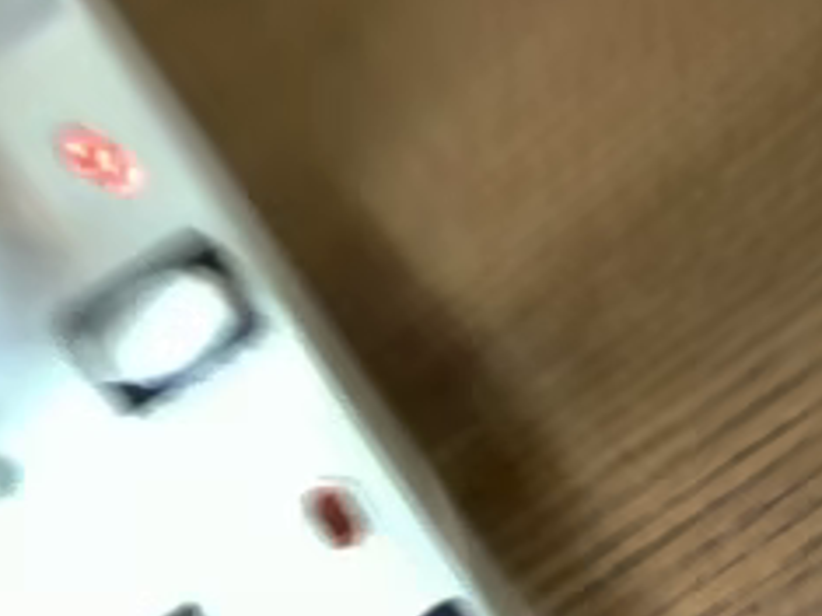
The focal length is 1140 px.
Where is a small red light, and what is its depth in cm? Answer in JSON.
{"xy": [103, 162], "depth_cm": 14.5}
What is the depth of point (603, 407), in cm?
15.2
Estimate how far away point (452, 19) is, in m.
0.160
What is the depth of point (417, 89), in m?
0.160
